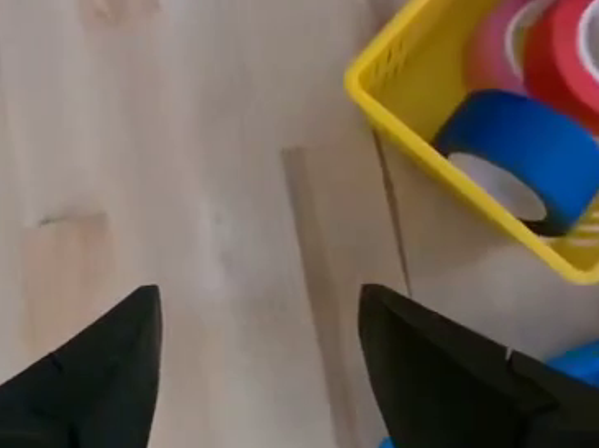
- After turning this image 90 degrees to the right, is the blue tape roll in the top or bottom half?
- bottom
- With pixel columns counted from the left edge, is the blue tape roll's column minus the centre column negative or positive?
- positive
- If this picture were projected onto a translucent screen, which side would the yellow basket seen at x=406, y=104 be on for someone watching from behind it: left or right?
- left
